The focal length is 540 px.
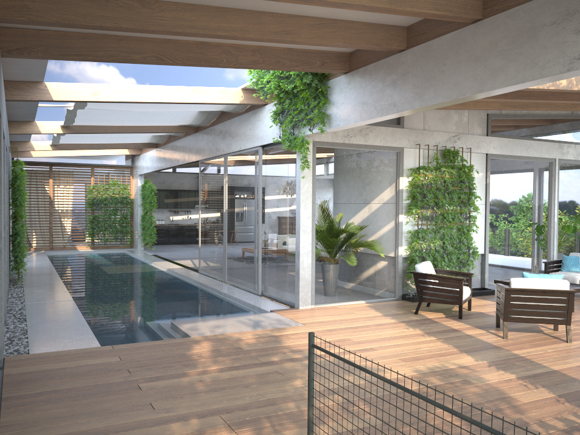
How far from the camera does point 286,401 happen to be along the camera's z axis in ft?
14.6

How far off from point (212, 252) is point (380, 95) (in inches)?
267

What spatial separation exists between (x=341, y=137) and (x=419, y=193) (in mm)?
1789

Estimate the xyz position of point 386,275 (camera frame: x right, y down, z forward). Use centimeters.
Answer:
(167, 100, 930)

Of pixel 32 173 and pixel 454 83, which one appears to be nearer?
pixel 454 83

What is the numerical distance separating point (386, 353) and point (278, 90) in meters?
4.23

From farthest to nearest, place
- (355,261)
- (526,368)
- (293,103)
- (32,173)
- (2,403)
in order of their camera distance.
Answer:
(32,173)
(355,261)
(293,103)
(526,368)
(2,403)

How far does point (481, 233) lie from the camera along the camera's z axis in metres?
10.3

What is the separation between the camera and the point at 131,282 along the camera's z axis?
11.8 meters

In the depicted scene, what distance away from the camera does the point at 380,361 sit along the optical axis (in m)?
5.64

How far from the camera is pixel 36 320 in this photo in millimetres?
7502

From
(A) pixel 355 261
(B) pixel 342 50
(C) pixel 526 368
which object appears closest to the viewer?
(C) pixel 526 368

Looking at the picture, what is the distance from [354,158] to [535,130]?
4413mm

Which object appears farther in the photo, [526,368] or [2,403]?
[526,368]

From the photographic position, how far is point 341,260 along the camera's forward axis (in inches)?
349

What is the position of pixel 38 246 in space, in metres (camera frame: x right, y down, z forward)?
(-8.91, 1.01, 19.10)

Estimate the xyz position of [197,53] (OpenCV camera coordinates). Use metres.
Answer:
(-1.07, -1.90, 6.28)

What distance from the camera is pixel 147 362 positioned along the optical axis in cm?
553

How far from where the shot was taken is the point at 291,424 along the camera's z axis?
398 centimetres

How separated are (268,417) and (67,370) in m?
2.29

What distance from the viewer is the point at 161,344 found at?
6.23 meters

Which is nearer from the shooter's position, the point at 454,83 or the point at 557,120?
the point at 454,83

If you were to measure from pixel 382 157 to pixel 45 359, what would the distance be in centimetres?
600
